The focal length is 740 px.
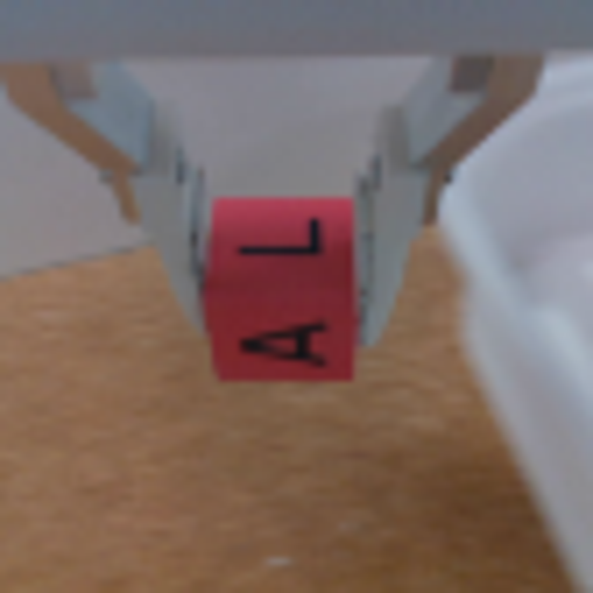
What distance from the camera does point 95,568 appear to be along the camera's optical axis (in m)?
0.31

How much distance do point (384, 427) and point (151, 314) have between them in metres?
0.14

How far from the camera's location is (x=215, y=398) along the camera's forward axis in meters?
0.36

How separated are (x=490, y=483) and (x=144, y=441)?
0.521 feet

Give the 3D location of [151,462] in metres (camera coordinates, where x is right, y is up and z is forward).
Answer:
(-0.070, -0.076, 0.344)

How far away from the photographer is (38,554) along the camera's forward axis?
0.32m

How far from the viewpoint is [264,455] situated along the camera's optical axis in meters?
0.34

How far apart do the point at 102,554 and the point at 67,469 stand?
47mm

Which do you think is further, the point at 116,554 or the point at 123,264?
the point at 123,264

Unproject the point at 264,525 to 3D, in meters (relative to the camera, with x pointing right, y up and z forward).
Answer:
(-0.017, -0.098, 0.319)

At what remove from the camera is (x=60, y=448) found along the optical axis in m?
0.35

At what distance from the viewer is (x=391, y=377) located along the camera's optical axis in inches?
14.34

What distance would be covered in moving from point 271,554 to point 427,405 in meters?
0.10

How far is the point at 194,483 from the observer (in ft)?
1.10

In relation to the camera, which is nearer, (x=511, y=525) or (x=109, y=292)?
(x=511, y=525)

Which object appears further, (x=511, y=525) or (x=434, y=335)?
(x=434, y=335)

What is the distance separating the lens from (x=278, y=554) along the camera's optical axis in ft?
1.02
